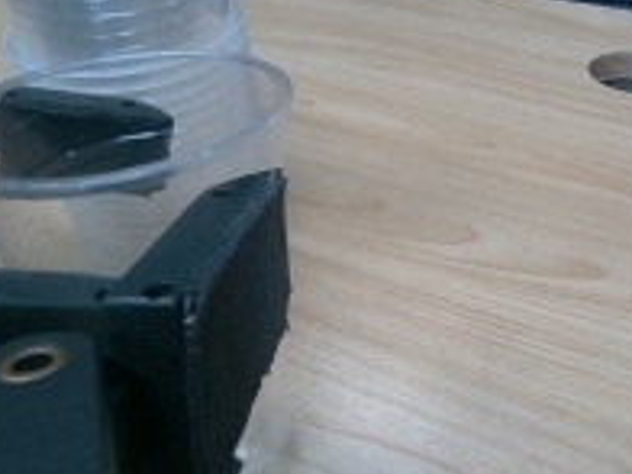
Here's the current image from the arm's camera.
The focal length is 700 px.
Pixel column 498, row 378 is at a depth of 216 millimeters.
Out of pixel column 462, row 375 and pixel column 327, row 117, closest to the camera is pixel column 462, row 375.
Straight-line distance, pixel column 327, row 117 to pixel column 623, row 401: 203 millimeters.
